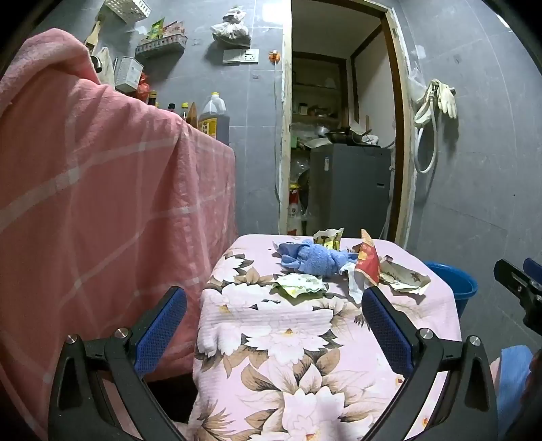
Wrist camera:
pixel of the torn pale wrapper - x=405, y=276
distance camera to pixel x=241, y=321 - 25.0 cm
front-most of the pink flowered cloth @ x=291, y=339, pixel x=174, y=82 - The pink flowered cloth @ x=291, y=339
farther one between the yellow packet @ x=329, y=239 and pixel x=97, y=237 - The yellow packet @ x=329, y=239
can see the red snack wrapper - Yep
